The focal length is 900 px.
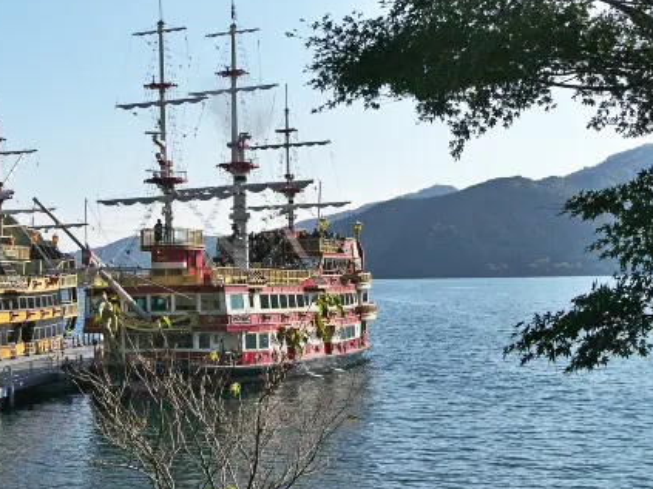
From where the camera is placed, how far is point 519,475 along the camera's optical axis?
28.4 metres

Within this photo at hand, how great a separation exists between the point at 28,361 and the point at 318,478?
25737 mm

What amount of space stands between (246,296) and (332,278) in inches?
458

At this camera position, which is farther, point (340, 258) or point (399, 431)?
point (340, 258)

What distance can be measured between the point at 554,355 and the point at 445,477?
20092mm

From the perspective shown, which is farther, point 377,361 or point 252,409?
point 377,361

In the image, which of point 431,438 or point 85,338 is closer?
point 431,438

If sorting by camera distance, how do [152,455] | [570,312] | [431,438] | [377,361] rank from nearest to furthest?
[152,455], [570,312], [431,438], [377,361]

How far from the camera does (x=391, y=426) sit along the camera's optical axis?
121 ft

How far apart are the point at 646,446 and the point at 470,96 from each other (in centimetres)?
2736

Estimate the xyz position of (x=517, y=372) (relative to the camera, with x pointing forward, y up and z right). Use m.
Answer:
(57.02, -7.70, 11.36)

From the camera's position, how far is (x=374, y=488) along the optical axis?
26.3m

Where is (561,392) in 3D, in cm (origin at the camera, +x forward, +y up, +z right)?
(4792, -743, 1164)

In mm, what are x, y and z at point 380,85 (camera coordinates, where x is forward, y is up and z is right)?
(9311, 1628, 534)

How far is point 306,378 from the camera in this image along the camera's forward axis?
51.4 meters

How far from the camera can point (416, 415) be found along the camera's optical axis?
3988 cm

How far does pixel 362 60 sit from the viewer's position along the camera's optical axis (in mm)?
9078

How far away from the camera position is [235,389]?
872 centimetres

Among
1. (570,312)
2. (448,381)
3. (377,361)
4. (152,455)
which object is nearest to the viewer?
(152,455)

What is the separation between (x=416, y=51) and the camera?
343 inches

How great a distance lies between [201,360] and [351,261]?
22391 millimetres

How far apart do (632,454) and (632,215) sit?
2549 centimetres

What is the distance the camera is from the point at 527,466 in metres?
29.8
